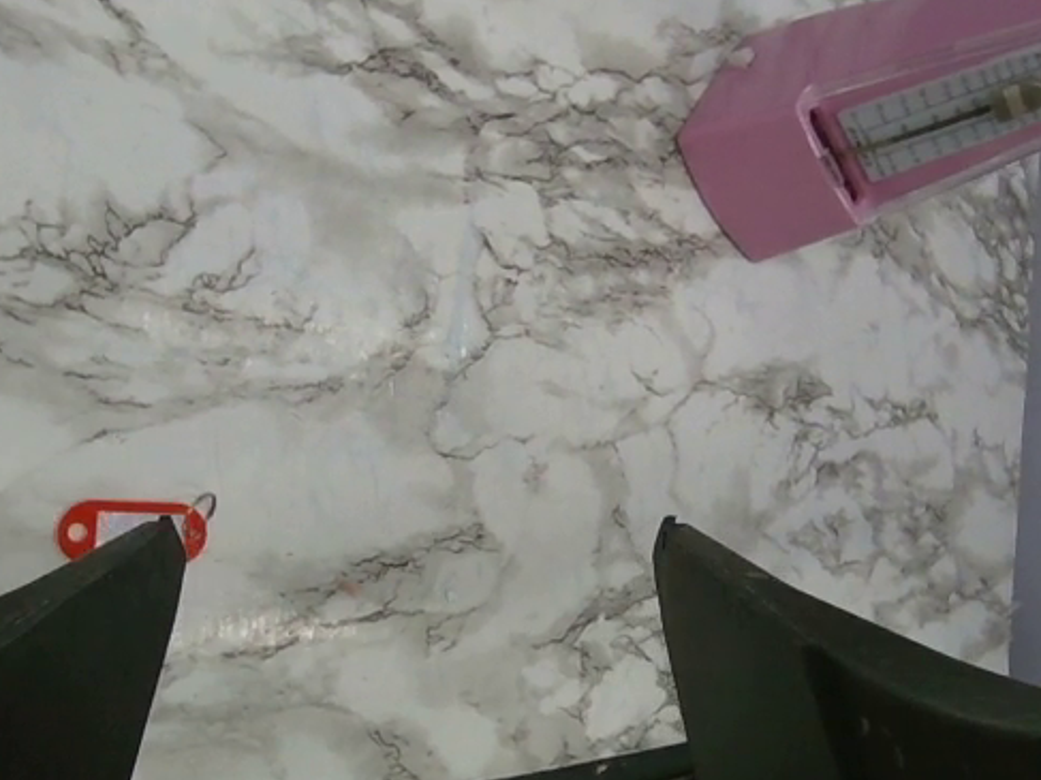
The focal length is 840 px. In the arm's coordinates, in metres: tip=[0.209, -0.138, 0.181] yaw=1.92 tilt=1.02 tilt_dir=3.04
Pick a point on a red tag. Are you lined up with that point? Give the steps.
Red tag: at (92, 524)
Going straight down, the gripper lands at: (145, 493)
Offset right in the picture ≈ -0.017 m
Offset up in the picture ≈ -0.010 m
Picture right, in the arm's axes = (cos(yaw), sin(yaw)) = (cos(1.92), sin(1.92)) = (-0.342, 0.940)
Picture up, in the arm's axes = (-sin(yaw), cos(yaw)) = (-0.940, -0.342)
Move = offset right * picture right + offset up * picture up = -0.017 * (-0.342, 0.940) + (-0.010) * (-0.940, -0.342) = (0.015, -0.013) m
Goal = tip + move = (0.209, -0.138) + (0.015, -0.013) = (0.224, -0.151) m
Distance to move = sqrt(0.015^2 + (-0.013)^2) = 0.01985 m
Lined up (within 0.02 m)? 0.01985 < 0.02, so yes
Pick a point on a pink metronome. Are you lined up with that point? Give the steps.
Pink metronome: at (847, 114)
Going straight down, the gripper lands at: (145, 493)
Offset right in the picture ≈ 0.302 m
Offset up in the picture ≈ 0.172 m
Picture right, in the arm's axes = (cos(yaw), sin(yaw)) = (cos(1.92), sin(1.92)) = (-0.342, 0.940)
Picture up, in the arm's axes = (-sin(yaw), cos(yaw)) = (-0.940, -0.342)
Move = offset right * picture right + offset up * picture up = 0.302 * (-0.342, 0.940) + 0.172 * (-0.940, -0.342) = (-0.265, 0.225) m
Goal = tip + move = (0.209, -0.138) + (-0.265, 0.225) = (-0.056, 0.087) m
Distance to move = sqrt((-0.265)^2 + 0.225^2) = 0.348 m
Lined up (within 0.02 m)? 0.348 >= 0.02, so no
